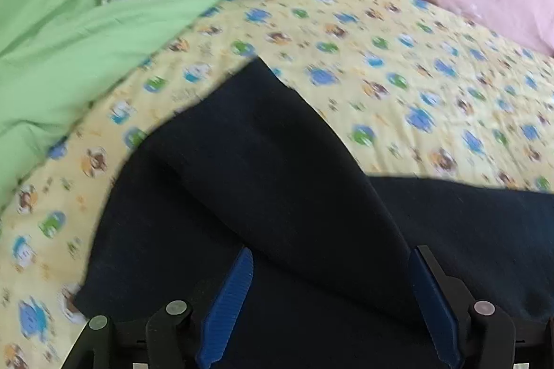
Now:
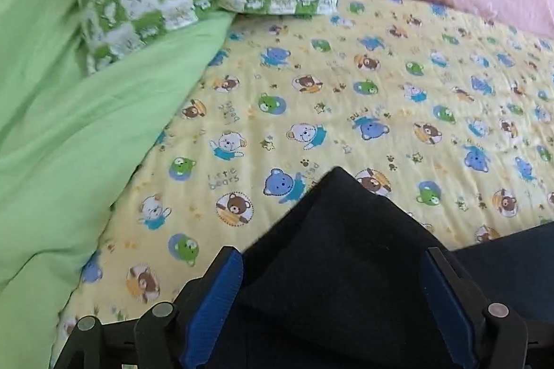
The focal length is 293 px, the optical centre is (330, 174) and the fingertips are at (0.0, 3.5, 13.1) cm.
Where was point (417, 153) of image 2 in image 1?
[359, 102]
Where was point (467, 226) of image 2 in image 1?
[395, 169]
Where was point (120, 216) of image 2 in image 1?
[94, 112]
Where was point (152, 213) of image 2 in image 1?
[120, 112]
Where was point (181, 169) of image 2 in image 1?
[154, 85]
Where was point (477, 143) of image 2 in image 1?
[424, 108]
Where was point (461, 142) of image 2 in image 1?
[408, 103]
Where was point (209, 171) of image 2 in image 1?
[175, 88]
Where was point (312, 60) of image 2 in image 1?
[288, 22]
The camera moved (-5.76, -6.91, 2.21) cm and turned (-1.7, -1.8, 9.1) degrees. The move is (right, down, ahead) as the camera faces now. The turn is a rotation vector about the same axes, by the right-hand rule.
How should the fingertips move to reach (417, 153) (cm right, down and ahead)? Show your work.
In image 1: (359, 102)
Lens distortion: small
With the camera's turn undone = (359, 102) rotated by (1.7, 1.8, -9.1) degrees = (356, 88)
Parallax in y = 88 - 153 = -65 px
Pixels from centre = 88 - 174 = -86 px
Depth = (focal length × move down - pixels from centre × move ahead) / parallax = (293 × (-6.91) - (-86) × 2.21) / (-65) = (-2024.63 - (-190.06)) / (-65) = -1834.57 / (-65) = 28.2 cm
Right of the camera ≈ 8.6 cm
Down from the camera ≈ -2.1 cm
From the fingertips = (right, down, depth) - fingertips = (8.6, -2.1, 28.2) - (0.0, 3.5, 13.1) = (8.6, -5.6, 15.1) cm
Would the fingertips close on that exact spot? no
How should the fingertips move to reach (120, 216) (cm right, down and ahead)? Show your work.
In image 1: (94, 112)
Lens distortion: too large to triangulate
Estimated depth ≈ 20.9 cm
Right of the camera ≈ -18.6 cm
Down from the camera ≈ 3.8 cm
From the fingertips = (right, down, depth) - fingertips = (-18.6, 3.8, 20.9) - (0.0, 3.5, 13.1) = (-18.6, 0.3, 7.8) cm
Would the fingertips close on that exact spot? no
